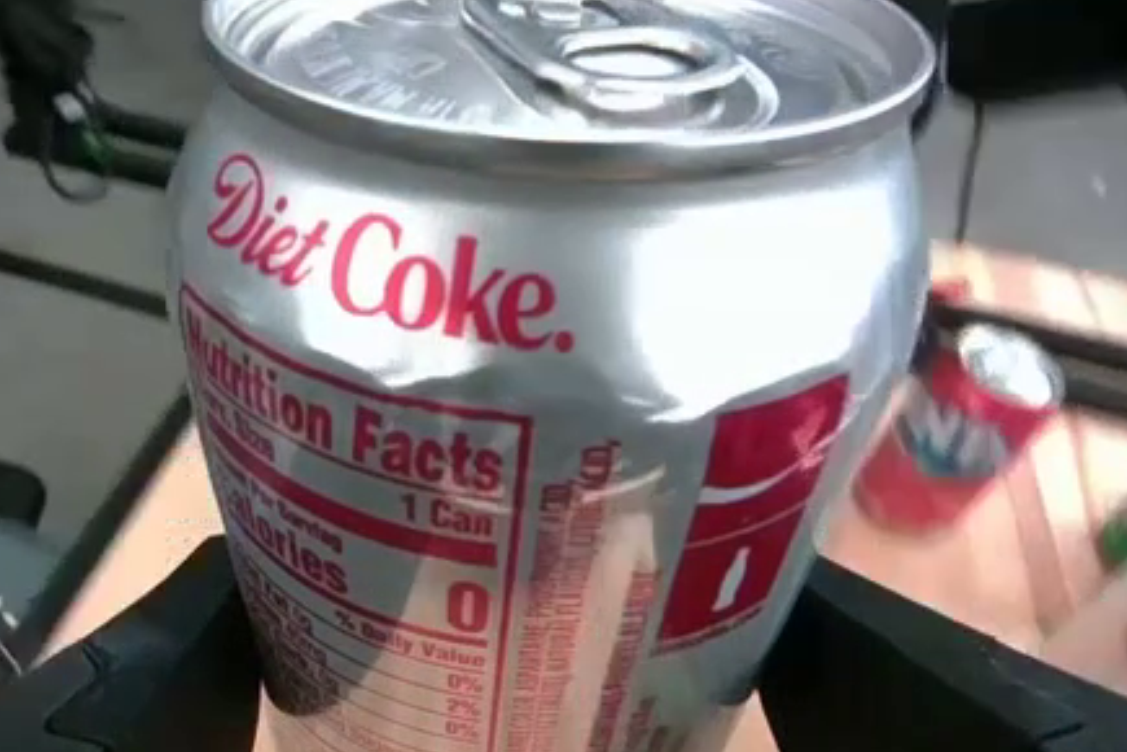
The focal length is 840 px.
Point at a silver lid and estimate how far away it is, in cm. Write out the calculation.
Pixel: (630, 79)
Endpoints: (226, 77), (926, 77)
Size in the image = 926 - 226 = 700 px
True size ≈ 4.7 cm
Distance from the camera = focal length * true size / size in the image = 840 * 4.7 / 700 = 5.6 cm
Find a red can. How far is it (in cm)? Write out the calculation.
Pixel: (988, 390)
Endpoints: (877, 520), (1030, 341)
Size in the image = sqrt((1030 - 877)^2 + (520 - 341)^2) = 235 px
True size ≈ 12.9 cm
Distance from the camera = focal length * true size / size in the image = 840 * 12.9 / 235 = 46.1 cm
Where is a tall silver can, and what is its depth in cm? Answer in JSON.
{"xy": [550, 252], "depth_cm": 5.2}
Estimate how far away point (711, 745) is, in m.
0.09
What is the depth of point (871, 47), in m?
0.06
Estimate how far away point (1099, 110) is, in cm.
275.0
